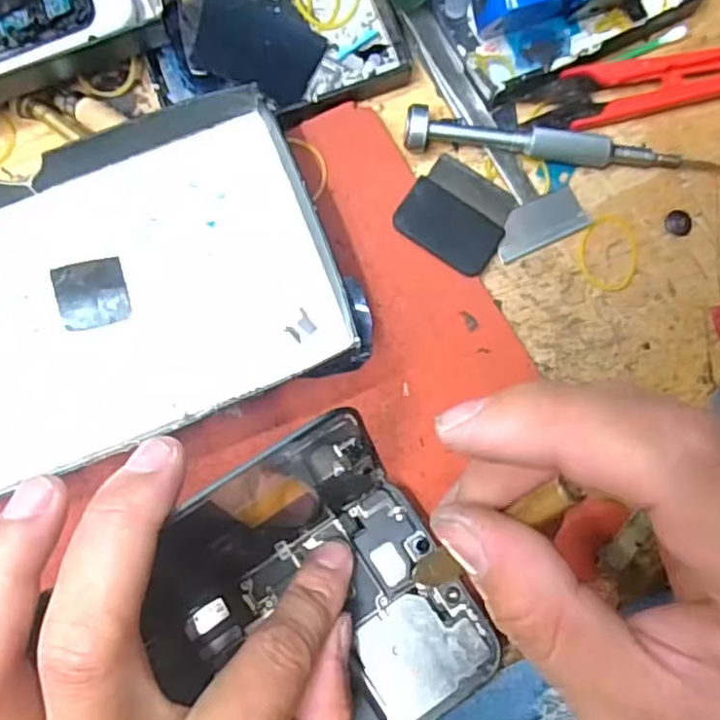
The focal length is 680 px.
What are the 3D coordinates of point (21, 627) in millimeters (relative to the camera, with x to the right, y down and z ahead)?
(-77, 61, 155)

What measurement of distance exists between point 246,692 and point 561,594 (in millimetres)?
89

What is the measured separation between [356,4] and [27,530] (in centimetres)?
23.6

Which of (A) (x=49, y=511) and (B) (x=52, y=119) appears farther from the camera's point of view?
(B) (x=52, y=119)

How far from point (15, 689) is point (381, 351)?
15.5 centimetres

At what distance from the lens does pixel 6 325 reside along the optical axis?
0.247 m

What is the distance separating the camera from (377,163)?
267 mm

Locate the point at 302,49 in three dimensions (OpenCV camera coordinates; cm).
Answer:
(-2.3, -12.5, 27.5)

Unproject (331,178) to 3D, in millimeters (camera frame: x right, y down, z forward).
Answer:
(-11, -71, 265)

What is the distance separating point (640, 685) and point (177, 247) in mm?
198

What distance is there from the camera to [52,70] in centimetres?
25.9

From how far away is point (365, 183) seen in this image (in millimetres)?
265

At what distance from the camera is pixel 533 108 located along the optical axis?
0.280m

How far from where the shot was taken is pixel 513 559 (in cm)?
14.7

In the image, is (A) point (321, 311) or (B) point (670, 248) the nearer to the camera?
(A) point (321, 311)

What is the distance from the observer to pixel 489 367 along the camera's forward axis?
0.832 ft

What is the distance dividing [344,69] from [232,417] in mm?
148

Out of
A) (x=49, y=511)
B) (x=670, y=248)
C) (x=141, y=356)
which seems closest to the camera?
(x=49, y=511)

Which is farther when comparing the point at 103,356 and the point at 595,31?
the point at 595,31

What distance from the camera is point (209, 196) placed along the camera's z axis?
25.2 centimetres

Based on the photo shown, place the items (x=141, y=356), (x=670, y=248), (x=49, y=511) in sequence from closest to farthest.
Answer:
(x=49, y=511)
(x=141, y=356)
(x=670, y=248)

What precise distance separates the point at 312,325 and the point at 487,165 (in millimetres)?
100

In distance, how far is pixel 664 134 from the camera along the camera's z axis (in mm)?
278
